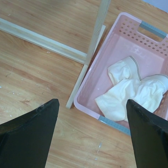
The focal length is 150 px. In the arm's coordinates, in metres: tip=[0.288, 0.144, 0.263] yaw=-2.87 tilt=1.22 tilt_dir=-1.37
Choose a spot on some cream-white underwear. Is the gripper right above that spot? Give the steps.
Cream-white underwear: at (133, 91)
Where the gripper would land: (77, 124)
Error right in the picture: about 0.132 m
Error up in the picture: about 0.074 m
Picture right, in the arm's axes = (cos(yaw), sin(yaw)) = (cos(-2.87), sin(-2.87)) = (-0.963, -0.268)
Picture up, in the arm's axes = (-sin(yaw), cos(yaw)) = (0.268, -0.963)
Move = error right * picture right + error up * picture up = 0.132 * (-0.963, -0.268) + 0.074 * (0.268, -0.963) = (-0.107, -0.107) m
Target = tip + move = (0.288, 0.144) + (-0.107, -0.107) = (0.181, 0.037) m
Distance to move = sqrt((-0.107)^2 + (-0.107)^2) = 0.151 m
Lined up (within 0.02 m)? 0.151 >= 0.02, so no
